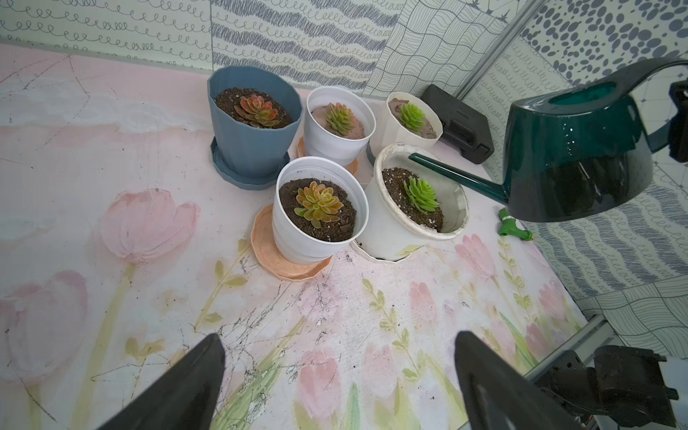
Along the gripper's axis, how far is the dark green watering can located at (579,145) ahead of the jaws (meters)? 0.227 meters
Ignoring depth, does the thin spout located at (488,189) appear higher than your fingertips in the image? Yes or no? yes
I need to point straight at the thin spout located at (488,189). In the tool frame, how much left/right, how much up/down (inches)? right by 9.2 inches, then down by 2.2 inches
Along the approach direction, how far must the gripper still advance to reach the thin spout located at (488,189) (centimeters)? 28.8 centimeters
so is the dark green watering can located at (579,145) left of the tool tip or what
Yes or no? no
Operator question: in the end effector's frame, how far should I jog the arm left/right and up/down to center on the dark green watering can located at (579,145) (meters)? right by 0.288 meters, then up by 0.021 meters
